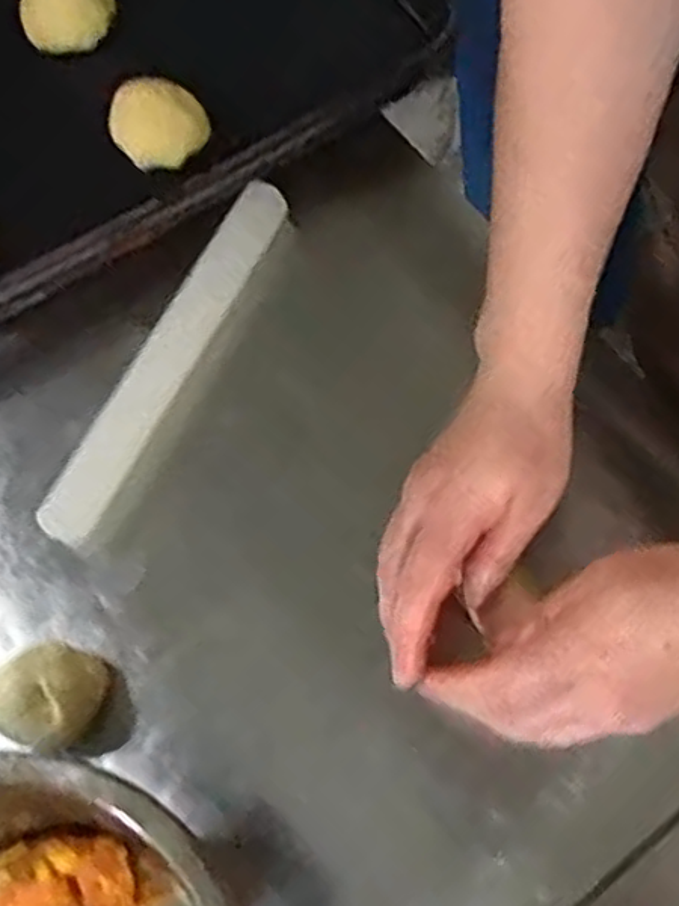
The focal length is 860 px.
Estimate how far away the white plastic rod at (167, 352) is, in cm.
45.8
